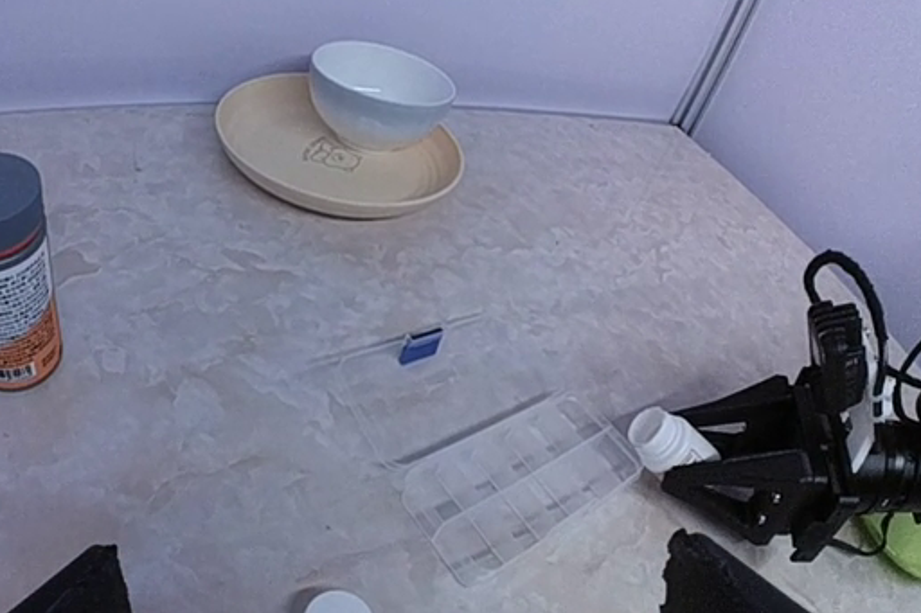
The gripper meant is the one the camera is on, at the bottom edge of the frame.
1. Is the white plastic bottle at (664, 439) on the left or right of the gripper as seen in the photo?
right
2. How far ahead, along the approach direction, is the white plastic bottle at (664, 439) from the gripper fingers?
about 16.9 centimetres
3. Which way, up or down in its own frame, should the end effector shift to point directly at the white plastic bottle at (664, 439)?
down
